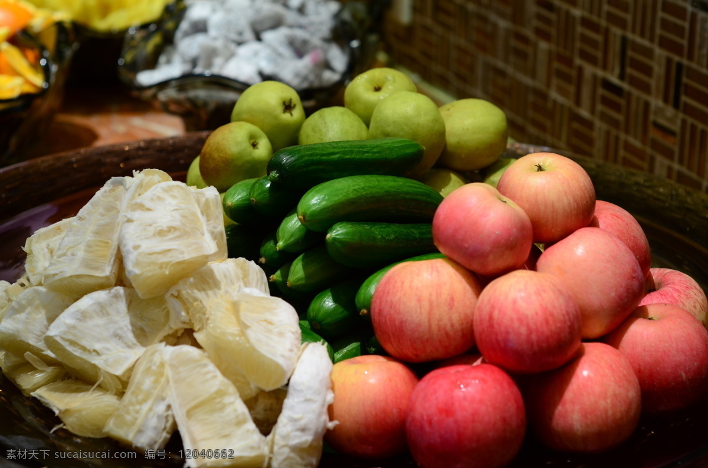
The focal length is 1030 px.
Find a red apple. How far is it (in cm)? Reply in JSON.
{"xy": [585, 402], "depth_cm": 64.3}
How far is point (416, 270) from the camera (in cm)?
68.7
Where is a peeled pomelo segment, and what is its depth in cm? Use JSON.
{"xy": [89, 244], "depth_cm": 70.2}
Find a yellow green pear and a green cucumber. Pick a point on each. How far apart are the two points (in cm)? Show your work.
Yellow green pear: pixel (410, 124), depth ≈ 82.1 cm
Green cucumber: pixel (343, 160), depth ≈ 78.2 cm
Gap across the image ≈ 6.2 cm
Depth gap = 82.1 - 78.2 = 3.9 cm
Distance = sqrt(gap across the image^2 + depth gap^2) = sqrt(6.2^2 + 3.9^2) = 7.3 cm
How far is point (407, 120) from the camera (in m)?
0.821
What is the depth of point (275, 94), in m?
0.879
